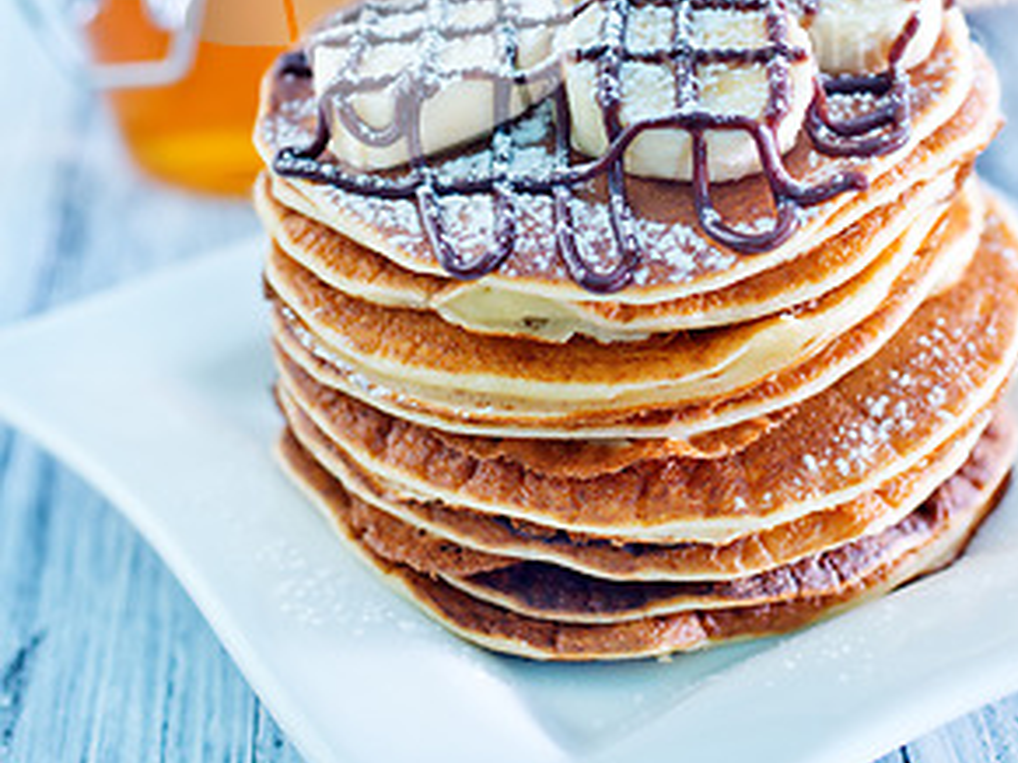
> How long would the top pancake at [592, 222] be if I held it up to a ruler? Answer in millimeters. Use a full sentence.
The longest side of the top pancake at [592, 222] is approximately 101 mm.
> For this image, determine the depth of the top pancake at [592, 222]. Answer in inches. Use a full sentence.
The distance between the lens and the top pancake at [592, 222] is 17.9 in.
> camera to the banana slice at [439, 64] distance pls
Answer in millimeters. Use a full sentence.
The distance between the lens and the banana slice at [439, 64] is 476 mm.
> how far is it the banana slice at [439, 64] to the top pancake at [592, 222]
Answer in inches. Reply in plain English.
Straight-line distance, the banana slice at [439, 64] to the top pancake at [592, 222]: 1.5 in.
